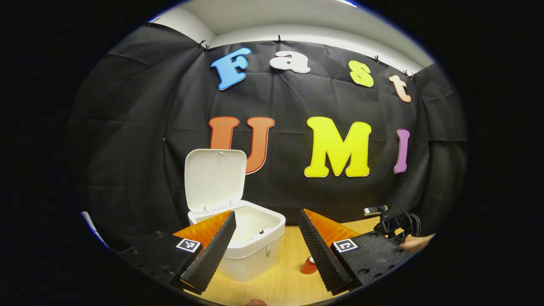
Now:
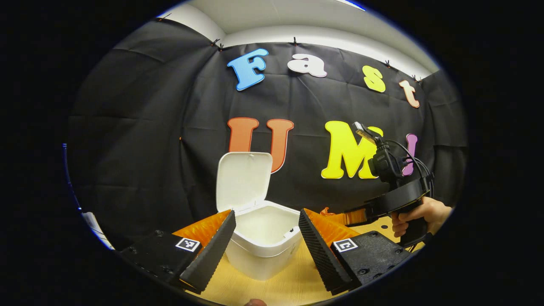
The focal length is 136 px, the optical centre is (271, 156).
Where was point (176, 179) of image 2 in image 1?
[161, 180]
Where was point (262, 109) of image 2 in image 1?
[243, 108]
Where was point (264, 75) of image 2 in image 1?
[246, 73]
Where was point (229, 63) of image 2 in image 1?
[213, 64]
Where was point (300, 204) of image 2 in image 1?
[284, 204]
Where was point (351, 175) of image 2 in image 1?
[337, 173]
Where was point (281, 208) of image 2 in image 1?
[257, 209]
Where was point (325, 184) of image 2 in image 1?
[309, 183]
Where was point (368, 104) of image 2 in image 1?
[355, 99]
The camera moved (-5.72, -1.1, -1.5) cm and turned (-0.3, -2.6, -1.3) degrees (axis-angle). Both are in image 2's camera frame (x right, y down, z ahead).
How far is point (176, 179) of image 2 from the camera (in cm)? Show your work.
Same point in image 1: (161, 180)
Lens distortion: too large to triangulate
Estimated depth ≈ 55.0 cm
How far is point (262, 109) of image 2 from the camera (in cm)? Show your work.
Same point in image 1: (243, 108)
Lens distortion: too large to triangulate
Estimated depth ≈ 60.2 cm
